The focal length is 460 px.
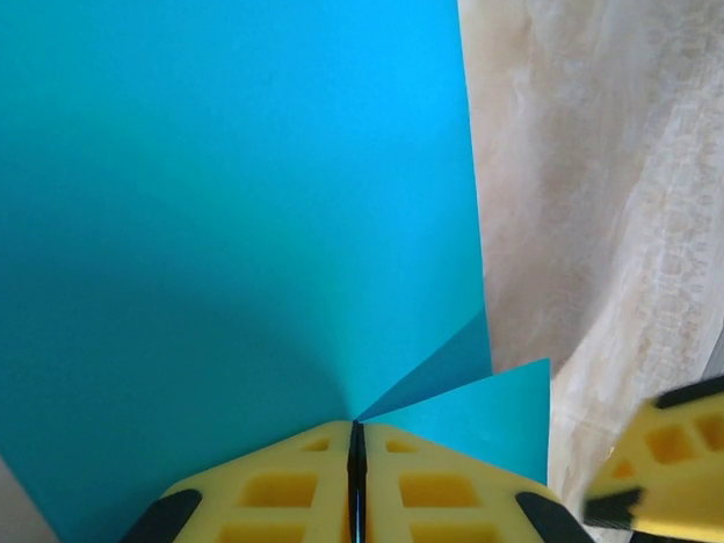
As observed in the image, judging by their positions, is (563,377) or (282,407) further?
(563,377)

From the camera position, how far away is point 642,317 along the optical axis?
0.822 feet

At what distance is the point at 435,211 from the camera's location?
0.342 feet

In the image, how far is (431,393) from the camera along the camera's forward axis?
4.46 inches

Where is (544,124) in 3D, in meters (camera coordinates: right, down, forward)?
(0.053, -0.043, 0.134)

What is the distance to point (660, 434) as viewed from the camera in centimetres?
13.3

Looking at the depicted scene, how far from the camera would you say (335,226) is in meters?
0.083

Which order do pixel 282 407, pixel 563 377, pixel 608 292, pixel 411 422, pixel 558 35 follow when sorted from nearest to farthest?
pixel 282 407, pixel 411 422, pixel 558 35, pixel 563 377, pixel 608 292

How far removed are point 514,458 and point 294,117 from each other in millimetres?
119

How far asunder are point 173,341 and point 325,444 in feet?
0.108

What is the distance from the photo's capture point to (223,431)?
0.072 metres

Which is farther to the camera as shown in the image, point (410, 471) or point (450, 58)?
point (450, 58)

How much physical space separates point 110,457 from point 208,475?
14 mm

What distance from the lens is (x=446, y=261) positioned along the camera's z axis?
4.35 inches

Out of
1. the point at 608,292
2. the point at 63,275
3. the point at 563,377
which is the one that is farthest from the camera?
the point at 608,292

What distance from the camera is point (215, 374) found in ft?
0.228

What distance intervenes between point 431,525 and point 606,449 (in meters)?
0.233

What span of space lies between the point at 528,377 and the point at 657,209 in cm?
15.4

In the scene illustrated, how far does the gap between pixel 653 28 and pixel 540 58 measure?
98 millimetres

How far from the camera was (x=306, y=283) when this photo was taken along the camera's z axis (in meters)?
0.081

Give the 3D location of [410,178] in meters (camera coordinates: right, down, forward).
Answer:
(0.010, -0.019, 0.096)

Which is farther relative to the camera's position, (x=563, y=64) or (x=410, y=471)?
(x=563, y=64)

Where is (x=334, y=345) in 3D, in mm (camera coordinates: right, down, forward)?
(-5, 14, 88)
